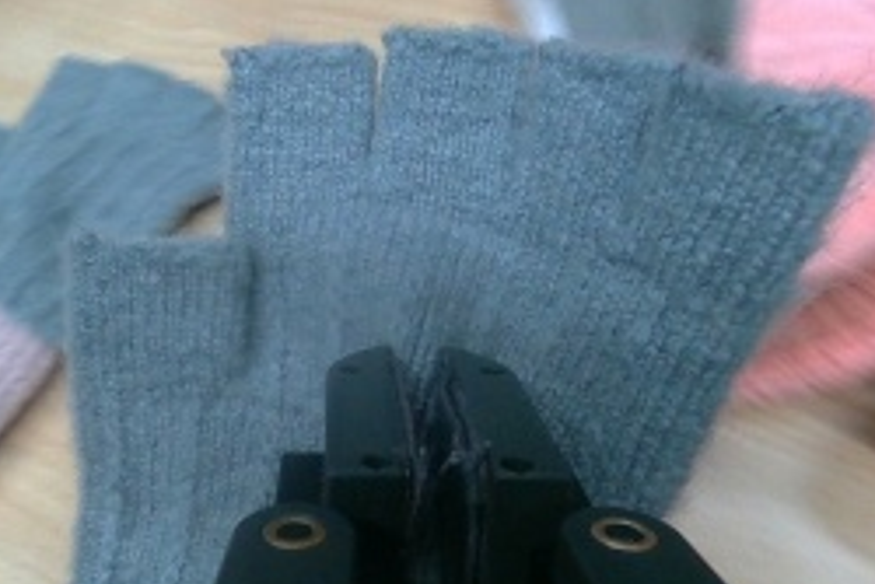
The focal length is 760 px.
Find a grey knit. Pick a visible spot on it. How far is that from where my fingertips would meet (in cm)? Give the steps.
Where the fingertips would meet: at (397, 439), depth ≈ 11.2 cm
Grey knit: at (554, 211), depth ≈ 10.0 cm
Ahead = object depth − fingertip depth = 10.0 − 11.2 = -1.2 cm
Right of the fingertips ≈ 2.0 cm
Down from the fingertips ≈ -3.1 cm
Straight-line distance = √(ahead² + right² + down²) = √((-1.2)² + 2.0² + (-3.1)²) = 3.9 cm
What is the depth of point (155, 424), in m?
0.114
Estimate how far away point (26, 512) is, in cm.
20.2
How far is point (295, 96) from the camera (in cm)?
10.7
